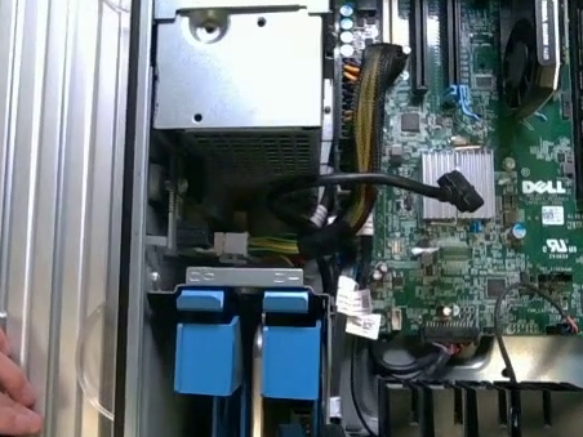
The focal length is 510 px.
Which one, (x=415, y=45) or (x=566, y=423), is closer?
(x=566, y=423)

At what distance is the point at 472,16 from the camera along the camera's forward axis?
1.148 ft

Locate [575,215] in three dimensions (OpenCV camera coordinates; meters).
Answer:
(0.180, -0.001, 0.328)

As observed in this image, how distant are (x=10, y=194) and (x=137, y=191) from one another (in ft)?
0.803

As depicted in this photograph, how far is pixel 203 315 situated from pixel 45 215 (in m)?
0.235

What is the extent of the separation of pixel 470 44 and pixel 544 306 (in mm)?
177

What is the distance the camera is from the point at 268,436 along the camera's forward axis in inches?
7.42

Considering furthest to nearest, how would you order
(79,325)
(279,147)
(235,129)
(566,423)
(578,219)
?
(79,325), (578,219), (566,423), (279,147), (235,129)

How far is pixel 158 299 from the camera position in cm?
19.1

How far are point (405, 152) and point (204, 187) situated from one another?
160mm

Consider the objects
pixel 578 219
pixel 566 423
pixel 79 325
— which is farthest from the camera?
pixel 79 325

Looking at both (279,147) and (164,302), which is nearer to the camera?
(164,302)

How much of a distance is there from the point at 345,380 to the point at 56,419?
207mm

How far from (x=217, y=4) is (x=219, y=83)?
0.031m

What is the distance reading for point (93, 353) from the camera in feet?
1.152

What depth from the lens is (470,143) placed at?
336 millimetres

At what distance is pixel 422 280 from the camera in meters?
0.325

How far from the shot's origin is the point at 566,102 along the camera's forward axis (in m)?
0.338

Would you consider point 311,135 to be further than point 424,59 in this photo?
No

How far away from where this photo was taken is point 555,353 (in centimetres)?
33.0

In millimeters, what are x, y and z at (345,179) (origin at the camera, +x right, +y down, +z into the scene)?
(26, -19, 251)

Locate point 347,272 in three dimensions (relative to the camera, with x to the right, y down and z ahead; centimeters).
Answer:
(3.0, 2.9, 27.4)

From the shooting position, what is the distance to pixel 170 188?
0.211m
